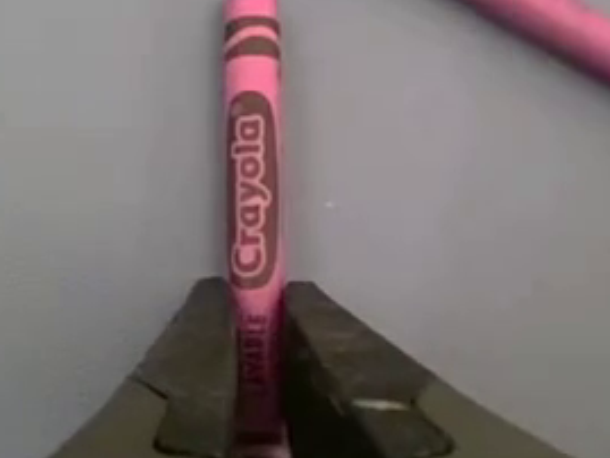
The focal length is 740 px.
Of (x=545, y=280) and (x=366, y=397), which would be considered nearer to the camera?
(x=366, y=397)

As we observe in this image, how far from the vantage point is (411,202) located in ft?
0.355

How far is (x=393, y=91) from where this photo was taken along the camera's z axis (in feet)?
0.359

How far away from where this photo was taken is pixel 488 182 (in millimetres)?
112

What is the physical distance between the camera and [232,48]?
98 millimetres

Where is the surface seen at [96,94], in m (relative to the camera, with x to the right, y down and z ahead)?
(-0.028, -0.018, 0.096)

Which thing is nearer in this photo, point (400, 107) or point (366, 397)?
point (366, 397)

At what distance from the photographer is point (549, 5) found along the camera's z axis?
0.113m

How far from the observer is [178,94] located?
10.0cm

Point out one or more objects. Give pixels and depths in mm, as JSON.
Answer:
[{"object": "thin pink paper-wrapped crayon", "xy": [248, 187], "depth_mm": 97}]

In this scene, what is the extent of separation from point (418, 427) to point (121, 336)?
42 mm

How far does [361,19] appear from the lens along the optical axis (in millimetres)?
109

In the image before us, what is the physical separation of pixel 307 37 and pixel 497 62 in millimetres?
29

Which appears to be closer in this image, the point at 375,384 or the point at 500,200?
the point at 375,384

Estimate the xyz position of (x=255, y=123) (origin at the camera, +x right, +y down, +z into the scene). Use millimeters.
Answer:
(-7, -14, 98)

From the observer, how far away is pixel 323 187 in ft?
0.343

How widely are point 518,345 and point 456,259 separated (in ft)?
0.048

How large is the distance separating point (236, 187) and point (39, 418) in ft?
0.127
